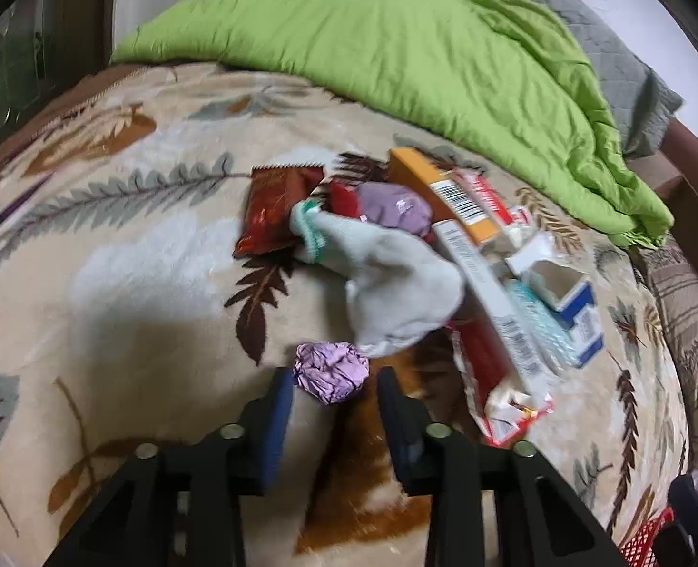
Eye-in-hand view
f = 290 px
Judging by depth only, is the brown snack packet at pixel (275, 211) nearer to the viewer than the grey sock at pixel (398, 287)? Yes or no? no
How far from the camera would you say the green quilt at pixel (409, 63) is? Somewhere near 35 centimetres.
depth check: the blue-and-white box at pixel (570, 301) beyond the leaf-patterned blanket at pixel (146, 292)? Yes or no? yes
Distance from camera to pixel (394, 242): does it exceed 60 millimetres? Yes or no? yes
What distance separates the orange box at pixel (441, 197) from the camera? 20 centimetres, roughly.
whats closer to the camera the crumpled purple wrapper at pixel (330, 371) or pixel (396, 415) Pixel (396, 415) is closest.
